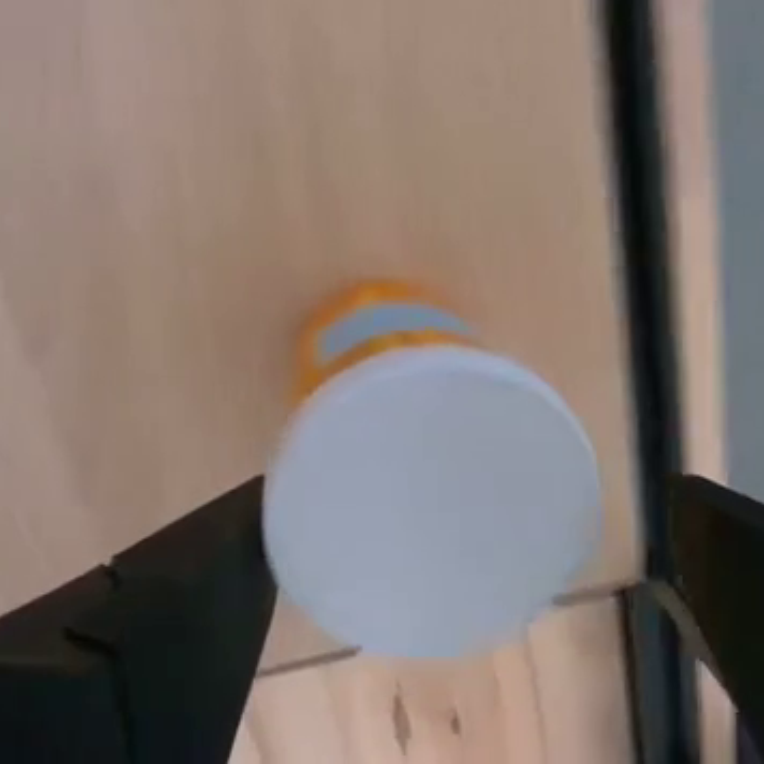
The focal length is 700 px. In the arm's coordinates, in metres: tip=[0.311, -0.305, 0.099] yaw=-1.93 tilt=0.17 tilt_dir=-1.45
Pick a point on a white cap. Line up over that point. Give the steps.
White cap: at (432, 498)
Going straight down, the gripper lands at: (486, 500)
Offset right in the picture ≈ -0.011 m
Offset up in the picture ≈ 0.006 m
Picture right, in the arm's axes = (cos(yaw), sin(yaw)) = (cos(-1.93), sin(-1.93)) = (-0.352, -0.936)
Picture up, in the arm's axes = (-sin(yaw), cos(yaw)) = (0.936, -0.352)
Move = offset right · picture right + offset up · picture up = -0.011 · (-0.352, -0.936) + 0.006 · (0.936, -0.352) = (0.009, 0.008) m
New position = tip + move = (0.311, -0.305) + (0.009, 0.008) = (0.320, -0.297) m
Distance to move = √(0.009² + 0.008²) = 0.012 m
Lined up before moving (within 0.02 m)? 0.012 < 0.02, so yes
